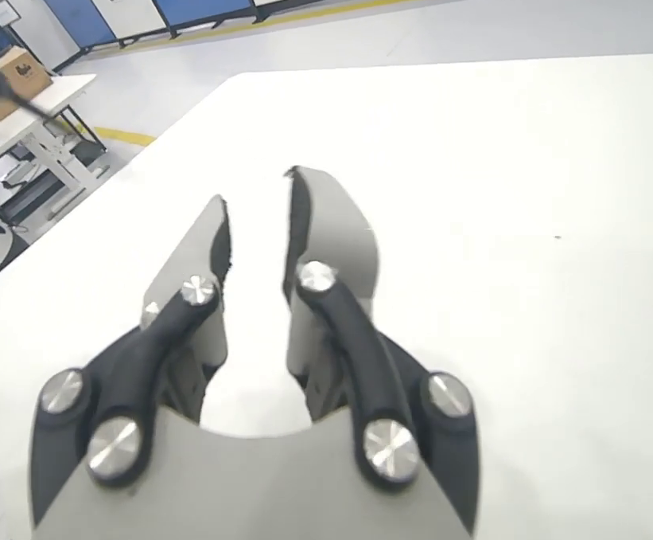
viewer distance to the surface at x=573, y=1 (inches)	57.8
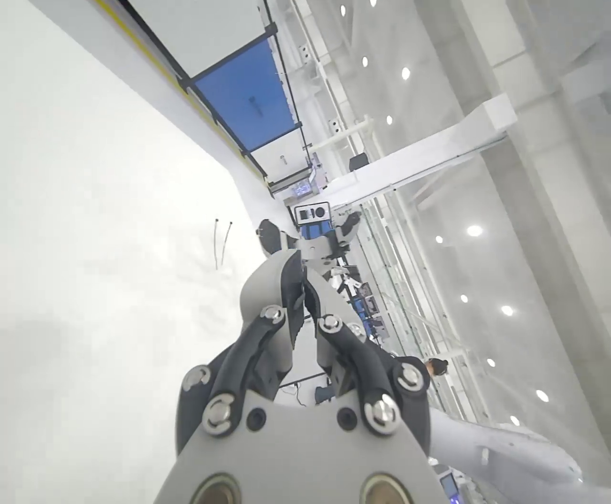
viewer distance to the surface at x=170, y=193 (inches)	15.1
